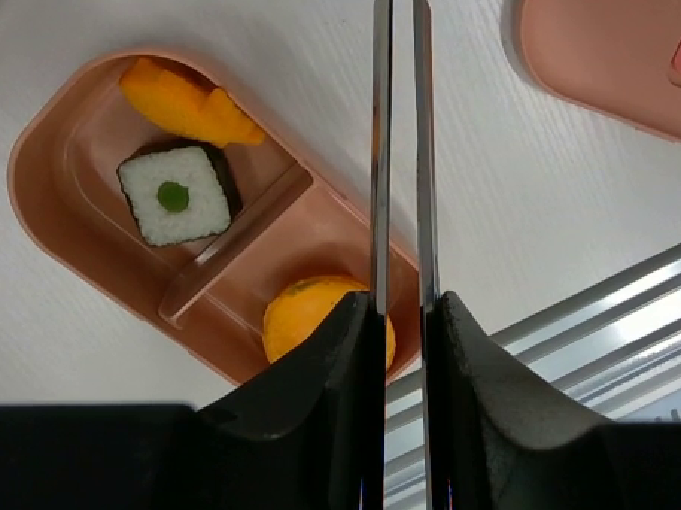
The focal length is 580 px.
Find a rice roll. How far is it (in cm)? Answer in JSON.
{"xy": [179, 191], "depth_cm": 25.0}
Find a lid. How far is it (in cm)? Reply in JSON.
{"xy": [677, 17], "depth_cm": 27.3}
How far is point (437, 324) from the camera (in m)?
0.121
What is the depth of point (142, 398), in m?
0.317
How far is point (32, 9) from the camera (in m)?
0.239
